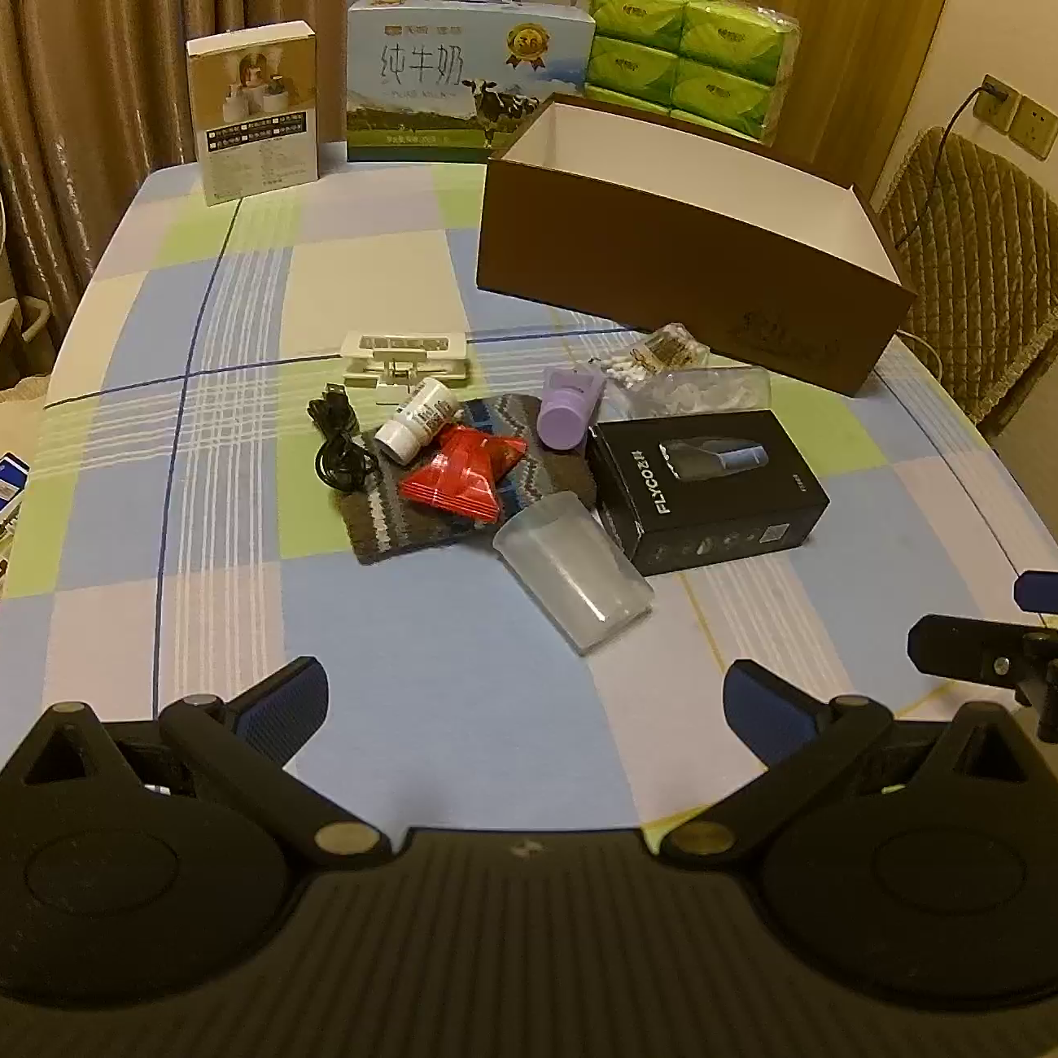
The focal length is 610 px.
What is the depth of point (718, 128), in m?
0.643
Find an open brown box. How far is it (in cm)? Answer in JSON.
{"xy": [693, 269], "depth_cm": 41.6}
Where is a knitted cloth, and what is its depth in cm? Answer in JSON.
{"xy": [396, 521], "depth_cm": 31.2}
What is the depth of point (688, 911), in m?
0.049
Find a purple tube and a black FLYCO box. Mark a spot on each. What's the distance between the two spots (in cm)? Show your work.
Purple tube: pixel (570, 404), depth ~ 34.1 cm
Black FLYCO box: pixel (707, 487), depth ~ 31.9 cm
Difference in the image plane ~ 8.7 cm
Depth difference = 34.1 - 31.9 = 2.2 cm
Straight-line distance = sqrt(difference in the image plane**2 + depth difference**2) = sqrt(8.7**2 + 2.2**2) = 9.0 cm
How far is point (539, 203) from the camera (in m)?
0.403
